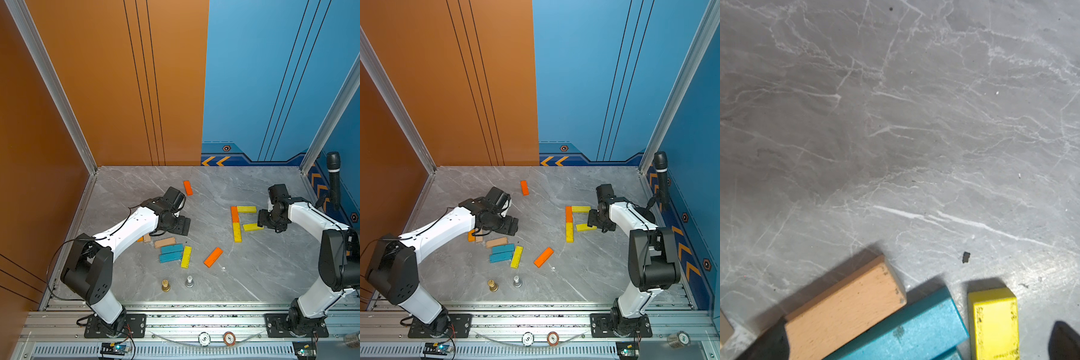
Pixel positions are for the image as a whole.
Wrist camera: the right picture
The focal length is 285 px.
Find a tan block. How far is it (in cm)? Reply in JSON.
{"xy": [844, 309], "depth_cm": 16.8}
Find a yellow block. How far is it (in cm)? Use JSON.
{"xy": [994, 358], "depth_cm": 18.3}
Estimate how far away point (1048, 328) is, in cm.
20.2
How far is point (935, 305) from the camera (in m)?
0.174
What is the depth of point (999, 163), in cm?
18.7
